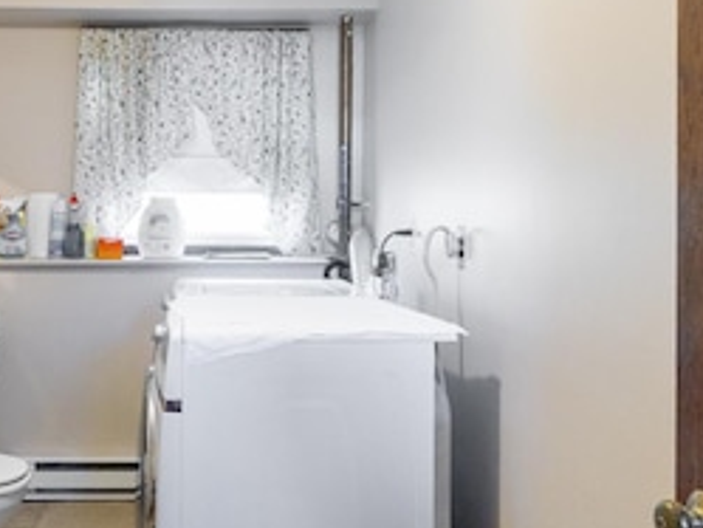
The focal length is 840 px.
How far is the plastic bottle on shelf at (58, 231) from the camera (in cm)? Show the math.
Endpoints: (61, 195), (55, 258)
Real size ≈ 28.8 cm
Apparent size = √((61 − 55)² + (258 − 195)²) = 63 px
Distance from the camera = focal length × real size ÷ apparent size = 840 × 28.8 ÷ 63 = 384.0 cm
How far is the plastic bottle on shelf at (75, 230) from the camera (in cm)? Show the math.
Endpoints: (74, 192), (74, 259)
Real size ≈ 30.4 cm
Apparent size = 259 − 192 = 67 px
Distance from the camera = focal length × real size ÷ apparent size = 840 × 30.4 ÷ 67 = 381.1 cm
